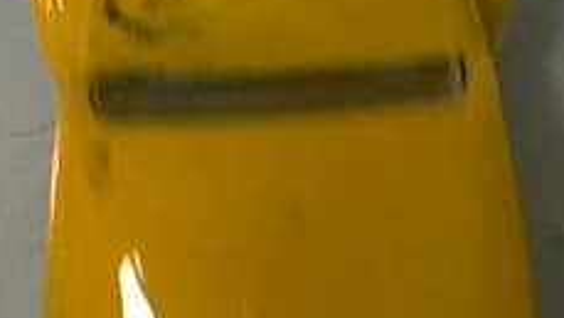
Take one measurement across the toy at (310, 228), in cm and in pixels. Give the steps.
True size ≈ 4.2 cm
Edge pixels: (48, 237), (524, 222)
Apparent size = √((524 − 48)² + (237 − 222)²) = 476 px
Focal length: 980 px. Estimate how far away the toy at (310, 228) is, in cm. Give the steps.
Depth = focal length × true size ÷ apparent size = 980 × 4.2 ÷ 476 = 8.6 cm
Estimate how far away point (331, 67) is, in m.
0.09
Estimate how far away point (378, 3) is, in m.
0.09
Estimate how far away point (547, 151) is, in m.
0.11
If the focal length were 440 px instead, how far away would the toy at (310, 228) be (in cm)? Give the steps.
Depth = focal length × true size ÷ apparent size = 440 × 4.2 ÷ 476 = 3.9 cm
